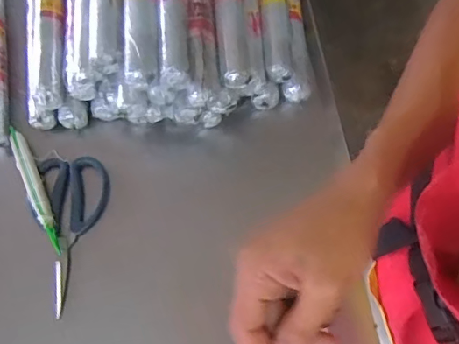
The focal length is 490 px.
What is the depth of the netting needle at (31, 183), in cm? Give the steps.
Edge pixels: (13, 128), (58, 254)
Physical size ≈ 15.9 cm
Size in pixels = √((58 − 13)² + (254 − 128)²) = 134 px
Depth = focal length × physical size ÷ size in pixels = 490 × 15.9 ÷ 134 = 58.1 cm
